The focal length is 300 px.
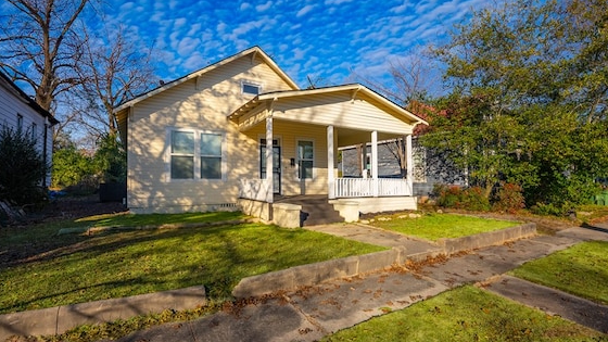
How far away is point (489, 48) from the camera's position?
12.7 meters

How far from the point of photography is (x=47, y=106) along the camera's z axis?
801 inches

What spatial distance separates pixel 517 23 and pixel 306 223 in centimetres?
1227

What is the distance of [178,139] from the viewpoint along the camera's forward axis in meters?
10.3

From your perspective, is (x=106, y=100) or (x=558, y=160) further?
(x=106, y=100)

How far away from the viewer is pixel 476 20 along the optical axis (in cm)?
1279

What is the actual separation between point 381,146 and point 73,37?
20975mm

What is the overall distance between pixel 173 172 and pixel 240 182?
228 centimetres

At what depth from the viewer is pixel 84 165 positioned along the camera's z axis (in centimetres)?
2132

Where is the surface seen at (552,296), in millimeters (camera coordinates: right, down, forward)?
(3227, 1640, 3903)

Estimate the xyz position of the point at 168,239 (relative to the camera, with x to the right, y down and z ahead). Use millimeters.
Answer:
(-2839, 1438, 6334)

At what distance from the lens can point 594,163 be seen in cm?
988

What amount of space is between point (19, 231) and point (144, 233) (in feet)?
9.68

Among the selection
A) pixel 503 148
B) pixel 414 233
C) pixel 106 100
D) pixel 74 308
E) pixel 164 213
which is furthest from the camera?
pixel 106 100

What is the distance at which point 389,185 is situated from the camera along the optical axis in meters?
10.9

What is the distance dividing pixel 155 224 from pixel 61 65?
19.9m

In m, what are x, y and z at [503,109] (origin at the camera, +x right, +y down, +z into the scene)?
(8.39, -2.60, 12.69)

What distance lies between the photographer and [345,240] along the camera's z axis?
6118 mm

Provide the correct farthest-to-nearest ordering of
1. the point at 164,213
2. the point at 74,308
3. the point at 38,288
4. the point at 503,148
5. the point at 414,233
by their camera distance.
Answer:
the point at 503,148, the point at 164,213, the point at 414,233, the point at 38,288, the point at 74,308

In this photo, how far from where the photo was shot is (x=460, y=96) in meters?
13.3

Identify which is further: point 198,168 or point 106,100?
point 106,100

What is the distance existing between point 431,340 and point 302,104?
755cm

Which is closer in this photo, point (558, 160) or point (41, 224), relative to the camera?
point (41, 224)
